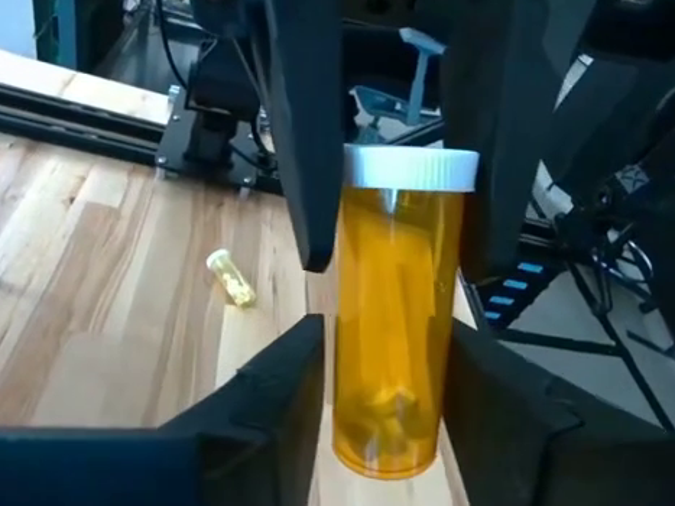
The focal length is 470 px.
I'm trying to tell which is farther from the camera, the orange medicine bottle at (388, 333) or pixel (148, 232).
It's pixel (148, 232).
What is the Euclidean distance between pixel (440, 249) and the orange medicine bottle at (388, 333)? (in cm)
My estimate is 1.9 cm.
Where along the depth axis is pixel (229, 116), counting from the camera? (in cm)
The camera is 56.8 cm from pixel (229, 116).
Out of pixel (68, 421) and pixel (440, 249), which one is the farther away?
pixel (68, 421)
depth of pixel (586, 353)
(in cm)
I'd say 186.9 cm.
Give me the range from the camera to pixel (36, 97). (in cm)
I'd say 59.0 cm.
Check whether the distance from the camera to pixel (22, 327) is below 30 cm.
No
